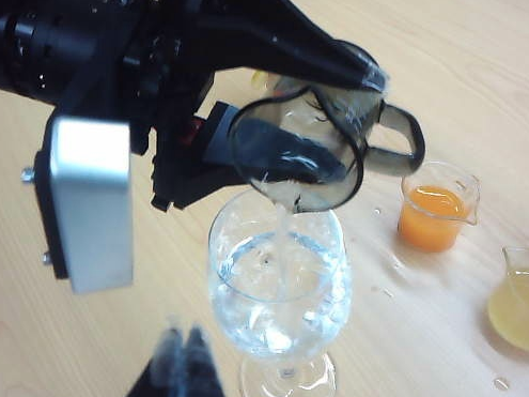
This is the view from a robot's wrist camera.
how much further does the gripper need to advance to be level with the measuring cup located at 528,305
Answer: Looks like 17.9cm.
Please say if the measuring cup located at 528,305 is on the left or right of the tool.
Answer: Easy: right.
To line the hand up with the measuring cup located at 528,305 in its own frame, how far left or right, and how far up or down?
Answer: Go 21.5cm right and 19.4cm down.
